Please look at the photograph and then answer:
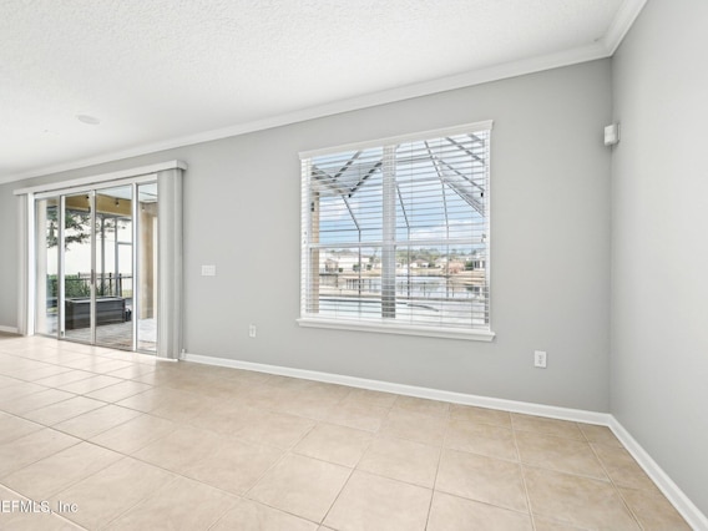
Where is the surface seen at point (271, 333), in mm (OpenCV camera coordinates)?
(-918, 746, 3748)

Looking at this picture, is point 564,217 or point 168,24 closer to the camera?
point 168,24

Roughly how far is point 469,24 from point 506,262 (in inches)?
68.4

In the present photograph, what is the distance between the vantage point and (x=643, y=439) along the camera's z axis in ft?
6.99

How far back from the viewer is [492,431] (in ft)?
8.22

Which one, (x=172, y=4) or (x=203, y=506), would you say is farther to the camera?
(x=172, y=4)

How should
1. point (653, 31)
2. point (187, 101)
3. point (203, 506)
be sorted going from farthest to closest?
point (187, 101), point (653, 31), point (203, 506)

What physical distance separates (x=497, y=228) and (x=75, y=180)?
581 centimetres

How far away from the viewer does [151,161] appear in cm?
446

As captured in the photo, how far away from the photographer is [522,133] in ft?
9.24

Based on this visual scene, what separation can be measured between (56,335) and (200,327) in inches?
125

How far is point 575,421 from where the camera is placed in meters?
2.65

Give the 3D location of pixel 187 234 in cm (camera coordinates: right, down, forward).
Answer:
(-209, -38, 423)

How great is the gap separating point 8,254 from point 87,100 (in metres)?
4.66

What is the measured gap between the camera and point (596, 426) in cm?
258

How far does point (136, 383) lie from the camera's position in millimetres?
3360

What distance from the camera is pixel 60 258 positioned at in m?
5.34

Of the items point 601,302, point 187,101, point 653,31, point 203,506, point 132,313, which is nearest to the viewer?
point 203,506

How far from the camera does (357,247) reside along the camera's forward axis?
344 cm

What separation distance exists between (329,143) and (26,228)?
5.60 metres

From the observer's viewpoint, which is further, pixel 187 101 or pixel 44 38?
pixel 187 101

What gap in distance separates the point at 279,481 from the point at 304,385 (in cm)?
151

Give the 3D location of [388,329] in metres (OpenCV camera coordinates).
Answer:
(0.31, 0.60, 3.22)
